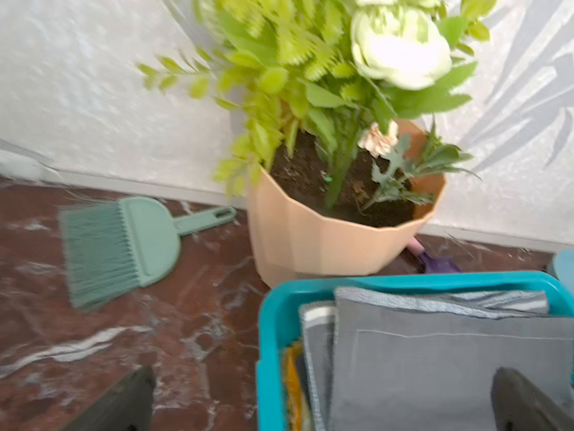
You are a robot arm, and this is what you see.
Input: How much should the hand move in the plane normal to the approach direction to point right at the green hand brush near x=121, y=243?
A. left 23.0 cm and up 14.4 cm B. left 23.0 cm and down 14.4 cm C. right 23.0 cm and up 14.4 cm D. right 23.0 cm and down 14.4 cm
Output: B. left 23.0 cm and down 14.4 cm
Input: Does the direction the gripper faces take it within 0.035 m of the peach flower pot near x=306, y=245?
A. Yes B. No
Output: B. No
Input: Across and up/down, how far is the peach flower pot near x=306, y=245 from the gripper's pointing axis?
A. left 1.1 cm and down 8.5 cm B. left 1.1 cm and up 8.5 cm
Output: A. left 1.1 cm and down 8.5 cm
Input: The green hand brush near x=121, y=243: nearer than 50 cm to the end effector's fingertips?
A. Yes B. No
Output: A. Yes
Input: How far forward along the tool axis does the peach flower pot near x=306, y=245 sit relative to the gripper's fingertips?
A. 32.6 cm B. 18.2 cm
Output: B. 18.2 cm
